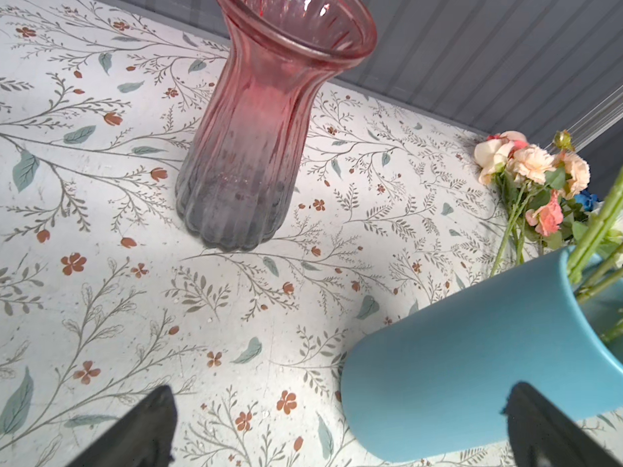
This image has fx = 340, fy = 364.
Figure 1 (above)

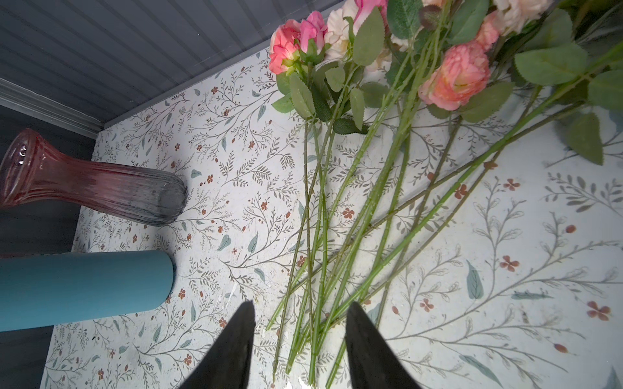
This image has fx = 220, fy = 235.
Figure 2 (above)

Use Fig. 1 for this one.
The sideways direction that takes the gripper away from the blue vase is left.
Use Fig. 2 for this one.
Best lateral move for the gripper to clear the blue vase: right.
